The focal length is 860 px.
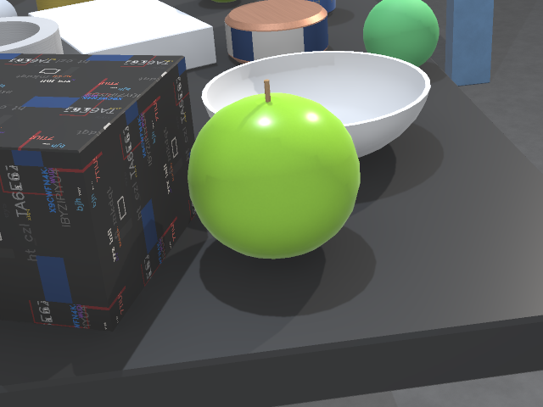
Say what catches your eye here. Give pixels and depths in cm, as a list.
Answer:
- ball [401,30]: 61.8 cm
- box [132,30]: 69.5 cm

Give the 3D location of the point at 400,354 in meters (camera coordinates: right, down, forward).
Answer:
(0.055, 0.064, 0.362)

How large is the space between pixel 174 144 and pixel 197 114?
177mm

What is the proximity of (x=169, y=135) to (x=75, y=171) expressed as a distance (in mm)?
91

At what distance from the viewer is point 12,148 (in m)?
0.343

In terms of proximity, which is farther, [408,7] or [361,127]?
[408,7]

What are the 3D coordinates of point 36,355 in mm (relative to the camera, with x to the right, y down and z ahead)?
(-100, 65, 364)

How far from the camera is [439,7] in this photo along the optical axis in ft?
13.899

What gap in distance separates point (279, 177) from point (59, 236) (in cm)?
9.7

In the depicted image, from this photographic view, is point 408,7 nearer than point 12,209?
No

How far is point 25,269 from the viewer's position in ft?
1.217

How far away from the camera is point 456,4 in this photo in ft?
10.097

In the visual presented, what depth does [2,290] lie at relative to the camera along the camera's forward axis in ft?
1.248

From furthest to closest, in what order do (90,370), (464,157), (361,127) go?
(464,157) → (361,127) → (90,370)

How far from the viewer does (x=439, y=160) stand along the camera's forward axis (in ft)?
1.668

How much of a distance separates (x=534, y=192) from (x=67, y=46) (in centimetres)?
39.3

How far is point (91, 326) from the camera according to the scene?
376mm

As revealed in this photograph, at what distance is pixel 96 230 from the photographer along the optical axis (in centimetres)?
35.3
